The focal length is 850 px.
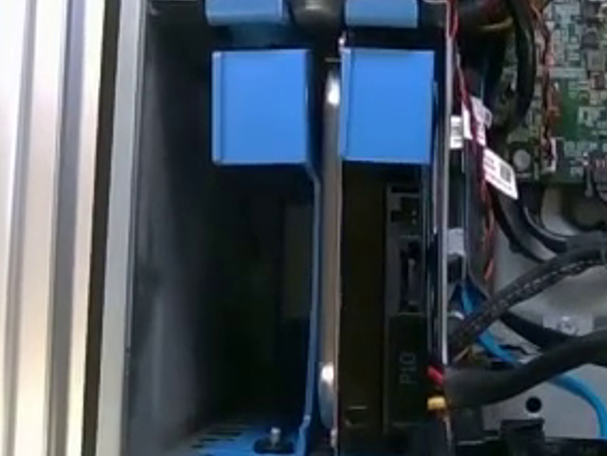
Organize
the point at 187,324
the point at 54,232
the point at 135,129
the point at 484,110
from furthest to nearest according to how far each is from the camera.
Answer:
the point at 54,232, the point at 484,110, the point at 187,324, the point at 135,129

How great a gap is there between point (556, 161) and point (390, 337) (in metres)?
0.160

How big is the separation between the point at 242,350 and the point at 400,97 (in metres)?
0.144

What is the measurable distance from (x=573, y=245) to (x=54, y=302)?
20.7 cm

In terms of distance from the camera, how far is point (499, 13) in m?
0.276

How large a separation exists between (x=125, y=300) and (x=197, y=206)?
0.205 ft

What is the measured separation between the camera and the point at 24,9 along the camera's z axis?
1.215 ft

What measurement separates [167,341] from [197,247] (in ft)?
0.102

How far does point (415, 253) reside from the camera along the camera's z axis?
0.193 m

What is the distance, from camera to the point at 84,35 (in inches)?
14.47

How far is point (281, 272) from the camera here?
34.2 centimetres

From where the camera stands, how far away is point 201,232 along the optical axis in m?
0.249

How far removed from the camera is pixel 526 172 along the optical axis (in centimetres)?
32.0

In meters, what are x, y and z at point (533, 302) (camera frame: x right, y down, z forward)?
(0.090, 0.029, 0.325)

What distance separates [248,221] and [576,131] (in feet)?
0.428

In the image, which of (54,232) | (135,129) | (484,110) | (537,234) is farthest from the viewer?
(54,232)

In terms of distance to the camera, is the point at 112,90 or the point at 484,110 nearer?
the point at 112,90

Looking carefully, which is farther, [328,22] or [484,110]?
[484,110]

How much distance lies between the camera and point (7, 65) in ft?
1.209

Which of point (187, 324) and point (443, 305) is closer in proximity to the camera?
point (443, 305)

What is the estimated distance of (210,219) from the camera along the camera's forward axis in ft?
0.846

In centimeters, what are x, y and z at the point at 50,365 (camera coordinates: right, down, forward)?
(-10.0, 5.4, 35.4)

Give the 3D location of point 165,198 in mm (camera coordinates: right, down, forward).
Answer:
(-33, -8, 215)
